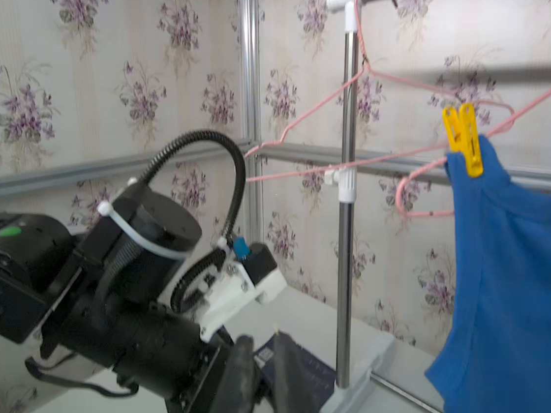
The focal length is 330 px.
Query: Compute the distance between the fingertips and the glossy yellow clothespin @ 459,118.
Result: 25.1 cm
